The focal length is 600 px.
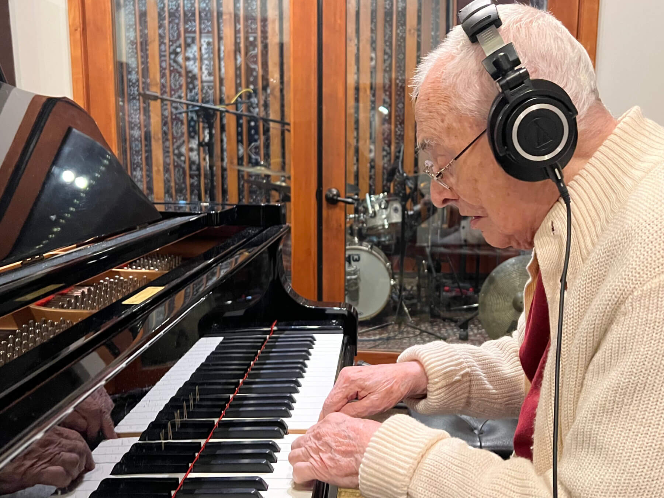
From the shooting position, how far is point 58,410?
0.72 m

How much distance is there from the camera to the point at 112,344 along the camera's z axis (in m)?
0.91

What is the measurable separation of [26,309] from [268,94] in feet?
8.30

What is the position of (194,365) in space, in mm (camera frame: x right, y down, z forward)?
(-266, 225, 1167)

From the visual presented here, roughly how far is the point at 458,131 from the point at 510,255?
2.64 metres

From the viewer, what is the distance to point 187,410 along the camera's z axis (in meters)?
1.12

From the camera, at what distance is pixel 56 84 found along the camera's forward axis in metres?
3.46

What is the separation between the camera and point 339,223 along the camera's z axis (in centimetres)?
344

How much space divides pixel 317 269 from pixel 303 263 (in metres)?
0.09

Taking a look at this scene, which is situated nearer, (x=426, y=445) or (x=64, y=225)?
(x=426, y=445)

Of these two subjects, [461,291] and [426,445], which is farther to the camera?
[461,291]

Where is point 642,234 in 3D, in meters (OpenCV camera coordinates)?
(0.39, -0.02, 0.75)

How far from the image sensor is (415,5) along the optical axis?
328cm

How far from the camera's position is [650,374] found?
70 cm

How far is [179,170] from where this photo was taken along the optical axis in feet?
12.0

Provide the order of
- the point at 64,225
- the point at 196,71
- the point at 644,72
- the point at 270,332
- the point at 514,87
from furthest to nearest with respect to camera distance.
the point at 196,71 → the point at 644,72 → the point at 270,332 → the point at 64,225 → the point at 514,87

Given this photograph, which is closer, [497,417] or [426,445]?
[426,445]

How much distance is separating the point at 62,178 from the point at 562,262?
1090 mm

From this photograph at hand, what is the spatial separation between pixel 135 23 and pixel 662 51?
2.82 metres

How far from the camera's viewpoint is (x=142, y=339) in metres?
0.95

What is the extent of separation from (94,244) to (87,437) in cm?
64

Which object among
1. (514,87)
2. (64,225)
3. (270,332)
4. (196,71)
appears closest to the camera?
(514,87)

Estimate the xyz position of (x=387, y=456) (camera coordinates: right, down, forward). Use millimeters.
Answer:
(85, 316, 917)
